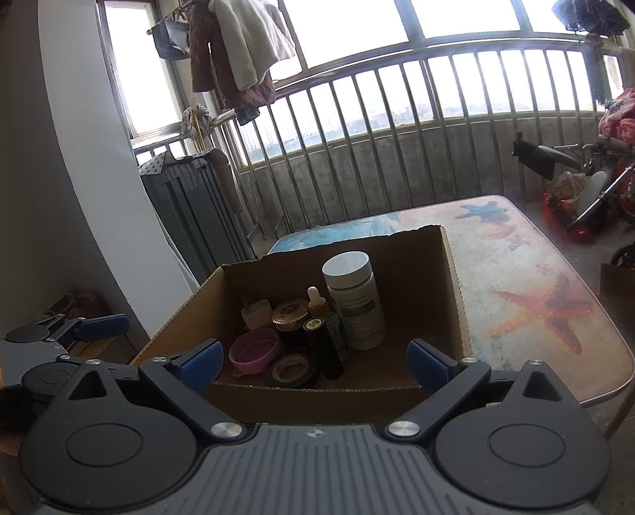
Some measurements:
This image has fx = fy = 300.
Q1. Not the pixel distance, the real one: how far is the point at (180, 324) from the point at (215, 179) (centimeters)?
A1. 130.0 centimeters

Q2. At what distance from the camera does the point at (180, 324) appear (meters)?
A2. 0.339 meters

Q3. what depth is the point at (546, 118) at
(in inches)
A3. 47.9 inches

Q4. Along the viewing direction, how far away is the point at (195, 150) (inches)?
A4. 76.2 inches

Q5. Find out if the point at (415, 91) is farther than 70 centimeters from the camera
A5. yep

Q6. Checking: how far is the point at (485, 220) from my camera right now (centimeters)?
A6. 53.6 centimeters

